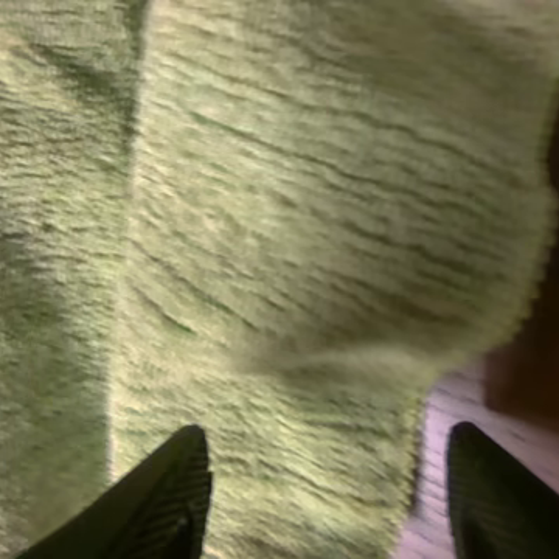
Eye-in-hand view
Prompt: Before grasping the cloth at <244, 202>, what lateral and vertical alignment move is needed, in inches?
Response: Left 0.5 inches and up 1.9 inches

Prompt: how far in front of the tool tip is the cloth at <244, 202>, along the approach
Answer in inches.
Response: Approximately 0.4 inches

